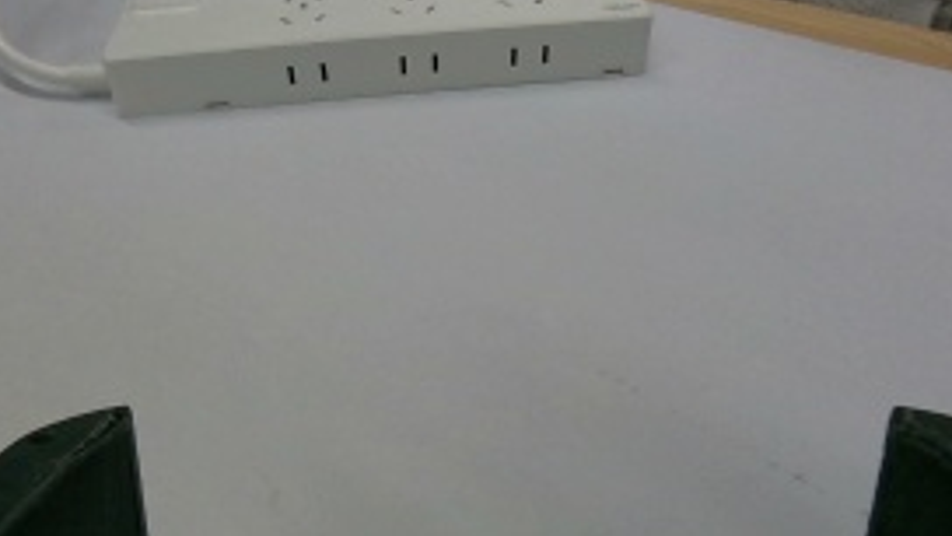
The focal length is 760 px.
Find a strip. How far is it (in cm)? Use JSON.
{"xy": [383, 33], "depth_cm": 29.0}
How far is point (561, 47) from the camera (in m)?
0.299
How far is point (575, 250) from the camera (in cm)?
23.1
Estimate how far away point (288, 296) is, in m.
0.221
